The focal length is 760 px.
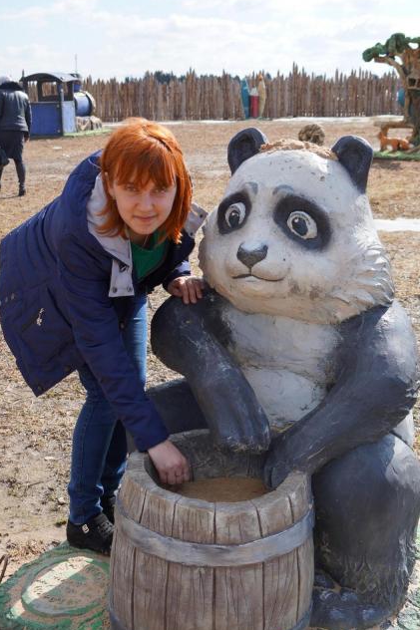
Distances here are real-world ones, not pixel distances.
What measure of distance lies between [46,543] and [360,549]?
4.10 feet

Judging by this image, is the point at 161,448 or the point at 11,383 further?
the point at 11,383

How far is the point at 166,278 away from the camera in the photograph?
235cm

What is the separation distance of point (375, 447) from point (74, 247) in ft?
3.21

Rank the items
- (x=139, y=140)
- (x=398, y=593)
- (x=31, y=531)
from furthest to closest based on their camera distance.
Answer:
(x=31, y=531) > (x=398, y=593) > (x=139, y=140)

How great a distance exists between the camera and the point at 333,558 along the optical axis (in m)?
2.18

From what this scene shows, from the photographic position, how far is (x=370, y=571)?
2.17 m

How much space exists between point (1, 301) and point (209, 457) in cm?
82

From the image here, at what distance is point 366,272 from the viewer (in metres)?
2.06

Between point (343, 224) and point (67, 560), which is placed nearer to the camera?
point (343, 224)

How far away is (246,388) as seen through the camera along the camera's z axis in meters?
2.13

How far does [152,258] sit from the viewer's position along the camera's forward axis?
7.22 ft

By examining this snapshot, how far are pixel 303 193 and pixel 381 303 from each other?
0.37 meters

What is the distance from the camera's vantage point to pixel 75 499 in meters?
2.64

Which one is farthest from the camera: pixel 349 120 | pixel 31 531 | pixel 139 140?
pixel 349 120

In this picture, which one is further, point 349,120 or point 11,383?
point 349,120

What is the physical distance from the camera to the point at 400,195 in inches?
360

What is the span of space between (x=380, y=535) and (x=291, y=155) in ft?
3.55

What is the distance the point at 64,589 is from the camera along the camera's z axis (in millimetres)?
2472

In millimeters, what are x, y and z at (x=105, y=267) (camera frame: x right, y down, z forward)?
(-284, -128, 2058)

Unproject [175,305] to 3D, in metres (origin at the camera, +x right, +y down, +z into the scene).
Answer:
(-0.10, -0.03, 2.28)

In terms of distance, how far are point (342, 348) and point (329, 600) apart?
731 millimetres

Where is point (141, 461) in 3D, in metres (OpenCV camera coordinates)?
(-0.19, 0.40, 2.08)
